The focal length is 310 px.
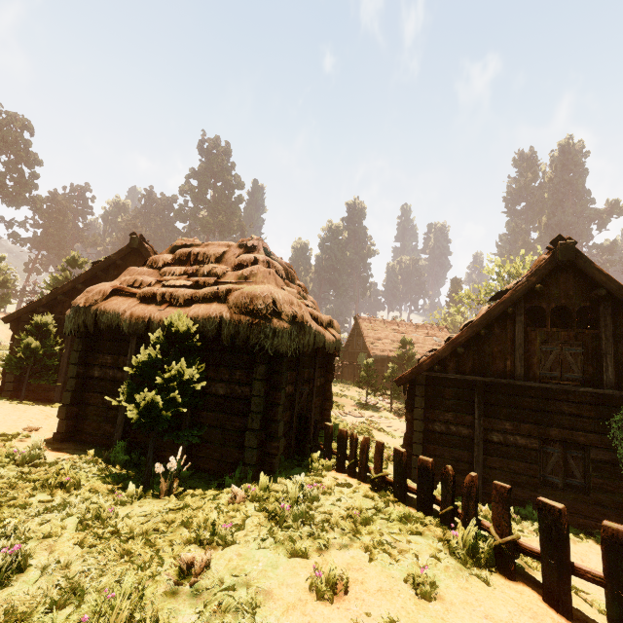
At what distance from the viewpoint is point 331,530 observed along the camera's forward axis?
4.56 m

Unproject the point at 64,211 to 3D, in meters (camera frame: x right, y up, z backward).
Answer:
(-47.73, 19.30, -60.25)

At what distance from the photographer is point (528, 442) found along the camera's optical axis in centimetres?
899

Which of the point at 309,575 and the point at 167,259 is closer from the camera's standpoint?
the point at 309,575

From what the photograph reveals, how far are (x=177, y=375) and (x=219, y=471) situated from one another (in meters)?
2.76

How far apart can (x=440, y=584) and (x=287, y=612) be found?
189 cm

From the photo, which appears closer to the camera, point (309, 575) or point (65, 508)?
point (309, 575)

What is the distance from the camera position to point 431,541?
4.45 meters

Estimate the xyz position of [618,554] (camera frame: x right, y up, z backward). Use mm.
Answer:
(3177, -2513, -3223)

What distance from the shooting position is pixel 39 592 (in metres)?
3.06

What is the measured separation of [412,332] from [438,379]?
28699 mm

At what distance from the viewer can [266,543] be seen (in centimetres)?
412

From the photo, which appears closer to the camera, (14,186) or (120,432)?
(120,432)

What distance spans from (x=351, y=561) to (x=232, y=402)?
14.6 feet

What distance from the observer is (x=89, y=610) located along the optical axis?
2.87 metres

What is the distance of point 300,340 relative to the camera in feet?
25.0

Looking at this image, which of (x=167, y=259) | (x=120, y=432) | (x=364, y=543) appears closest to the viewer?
(x=364, y=543)

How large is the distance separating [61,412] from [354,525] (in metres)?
8.30

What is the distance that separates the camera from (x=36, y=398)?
537 inches

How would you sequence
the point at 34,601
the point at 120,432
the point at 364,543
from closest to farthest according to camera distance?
the point at 34,601
the point at 364,543
the point at 120,432

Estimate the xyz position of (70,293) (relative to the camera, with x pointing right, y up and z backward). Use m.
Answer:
(-11.35, 0.85, -14.68)

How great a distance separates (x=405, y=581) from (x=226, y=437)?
16.1ft

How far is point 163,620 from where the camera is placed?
9.53 ft
